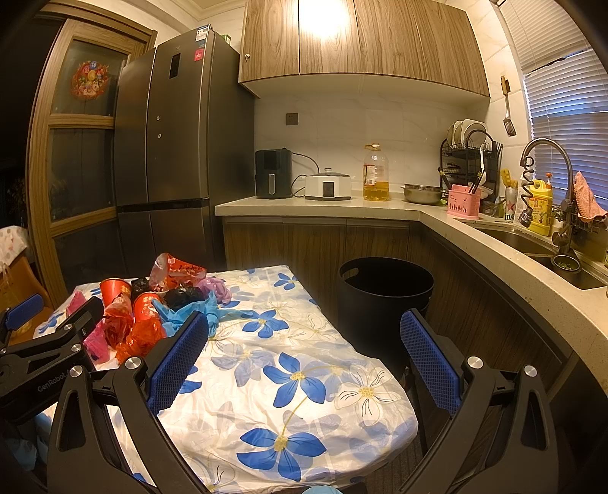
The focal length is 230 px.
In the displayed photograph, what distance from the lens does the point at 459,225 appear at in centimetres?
63.1

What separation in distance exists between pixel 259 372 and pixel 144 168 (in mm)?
1187

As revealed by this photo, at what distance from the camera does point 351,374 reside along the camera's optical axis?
0.319m

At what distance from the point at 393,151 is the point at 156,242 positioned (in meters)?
1.561

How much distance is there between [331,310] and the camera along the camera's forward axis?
1.186m

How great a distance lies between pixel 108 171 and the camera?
107.6 centimetres

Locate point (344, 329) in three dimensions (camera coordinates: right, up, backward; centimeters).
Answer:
(9.4, -17.8, -49.4)

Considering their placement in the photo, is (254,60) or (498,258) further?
(254,60)

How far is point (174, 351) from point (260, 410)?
25.5 cm

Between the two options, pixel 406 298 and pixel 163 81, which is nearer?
pixel 406 298

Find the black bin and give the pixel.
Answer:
(384, 289)

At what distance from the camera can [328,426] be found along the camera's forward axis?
239mm

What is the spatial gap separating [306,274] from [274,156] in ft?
2.364

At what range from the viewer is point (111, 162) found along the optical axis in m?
1.062

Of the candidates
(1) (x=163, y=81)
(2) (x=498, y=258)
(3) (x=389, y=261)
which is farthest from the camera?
(1) (x=163, y=81)

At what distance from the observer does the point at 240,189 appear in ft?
4.541

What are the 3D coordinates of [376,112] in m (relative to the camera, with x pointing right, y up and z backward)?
(0.496, 0.916, -1.334)

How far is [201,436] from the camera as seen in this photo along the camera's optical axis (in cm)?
20.7
